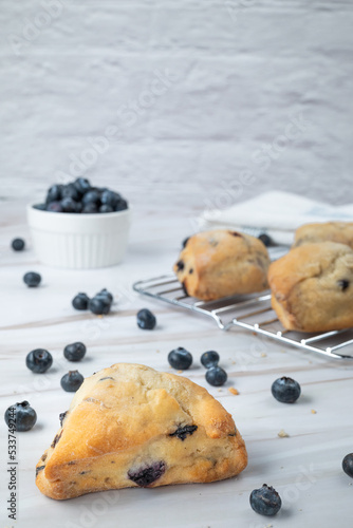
- closer one (the blueberry on table at (265,501), the pile of blueberries at (81,199)): blueberry on table
- the pile of blueberries at (81,199) size along longest axis (inches): 3
- more distant of the blueberry scone at (140,435) / the white ceramic ramekin at (79,238): white ceramic ramekin
- the white ceramic ramekin at (79,238) measured length (inches): 3
- the dark blueberry in scone at (147,473) camera distance (inches): 18
